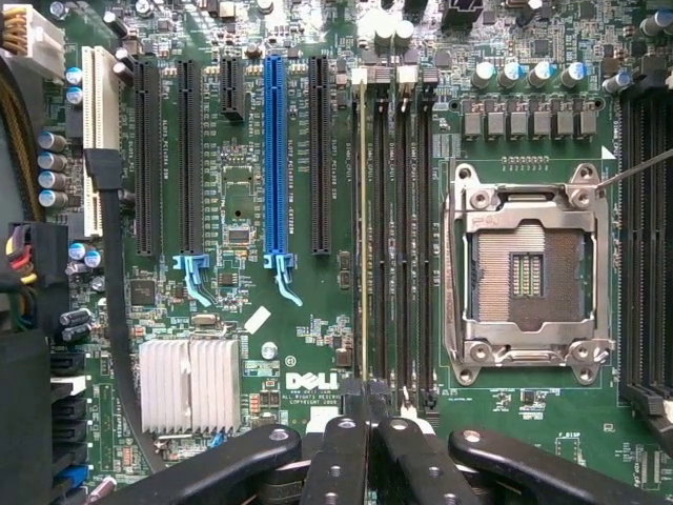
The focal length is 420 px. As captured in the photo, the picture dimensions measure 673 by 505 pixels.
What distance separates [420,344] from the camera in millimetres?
193

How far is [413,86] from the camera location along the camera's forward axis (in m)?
0.18

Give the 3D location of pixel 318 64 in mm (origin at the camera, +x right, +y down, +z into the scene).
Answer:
(-8, -87, 186)

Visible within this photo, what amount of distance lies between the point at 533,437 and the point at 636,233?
106 millimetres

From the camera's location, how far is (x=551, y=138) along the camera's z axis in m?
0.19

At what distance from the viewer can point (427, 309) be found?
0.19 metres

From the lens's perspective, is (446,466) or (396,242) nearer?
(446,466)

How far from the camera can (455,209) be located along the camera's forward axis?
7.53 inches

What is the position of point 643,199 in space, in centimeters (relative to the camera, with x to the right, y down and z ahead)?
(14.3, -2.7, 19.0)

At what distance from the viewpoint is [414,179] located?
0.19m

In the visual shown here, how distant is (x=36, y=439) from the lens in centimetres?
16.9

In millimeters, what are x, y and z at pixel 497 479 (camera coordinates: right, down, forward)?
(37, 50, 93)

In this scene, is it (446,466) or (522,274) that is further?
(522,274)

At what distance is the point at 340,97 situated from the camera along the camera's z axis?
0.19 meters

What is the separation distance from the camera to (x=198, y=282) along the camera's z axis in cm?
18.5

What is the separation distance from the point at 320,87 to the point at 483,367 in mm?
150

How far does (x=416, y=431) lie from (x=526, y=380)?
0.11 m

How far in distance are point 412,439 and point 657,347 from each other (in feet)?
0.51

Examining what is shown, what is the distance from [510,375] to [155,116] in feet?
0.68

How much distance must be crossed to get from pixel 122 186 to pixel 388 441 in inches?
6.75

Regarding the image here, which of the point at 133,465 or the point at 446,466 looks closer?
the point at 446,466
